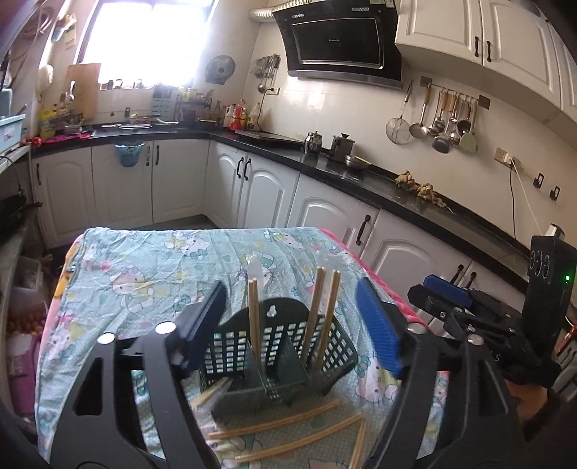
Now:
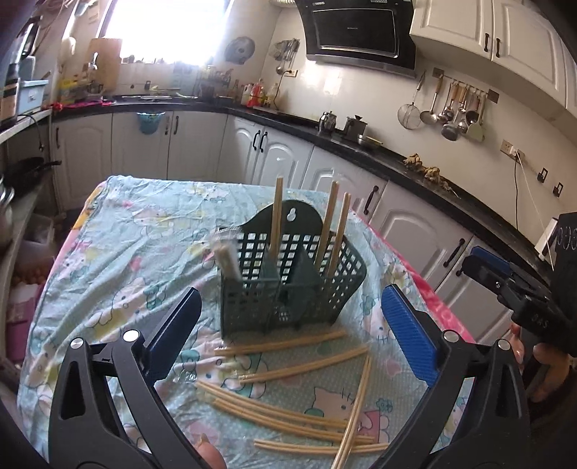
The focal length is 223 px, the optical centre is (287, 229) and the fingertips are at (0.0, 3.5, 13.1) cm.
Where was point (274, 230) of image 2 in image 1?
[253, 331]
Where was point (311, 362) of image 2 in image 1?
[304, 437]
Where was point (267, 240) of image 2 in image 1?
[247, 337]
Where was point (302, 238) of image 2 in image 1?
[287, 327]
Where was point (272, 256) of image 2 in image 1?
[254, 356]
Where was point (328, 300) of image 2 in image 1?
[319, 380]
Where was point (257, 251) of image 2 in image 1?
[239, 345]
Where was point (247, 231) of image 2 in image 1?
[225, 331]
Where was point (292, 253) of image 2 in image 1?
[277, 340]
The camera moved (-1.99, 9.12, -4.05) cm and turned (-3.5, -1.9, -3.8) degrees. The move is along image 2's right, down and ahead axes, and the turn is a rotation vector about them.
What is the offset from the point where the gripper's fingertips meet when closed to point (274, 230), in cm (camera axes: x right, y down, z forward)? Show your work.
Match in image 1: (253, 331)
Lens distortion: too large to triangulate
Depth ≈ 26.1 cm
Right of the camera = (x − centre x) × depth ÷ focal length = (274 − 287) × 26.1 ÷ 223 = -1.5 cm
Down from the camera = (y − centre y) × depth ÷ focal length = (230 − 229) × 26.1 ÷ 223 = 0.1 cm
From the fingertips = (right, down, depth) − fingertips = (-1.5, 0.1, 26.1) − (0.0, 3.5, 13.1) = (-1.5, -3.4, 13.0) cm
If I closed now, would that point be between the fingertips? no
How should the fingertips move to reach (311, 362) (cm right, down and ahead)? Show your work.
Match in image 1: (304, 437)
Lens distortion: too large to triangulate
Depth ≈ 25.6 cm
Right of the camera ≈ 3.0 cm
Down from the camera ≈ 17.5 cm
From the fingertips = (right, down, depth) − fingertips = (3.0, 17.5, 25.6) − (0.0, 3.5, 13.1) = (3.0, 14.0, 12.5) cm
If I closed now, would that point be between the fingertips? no
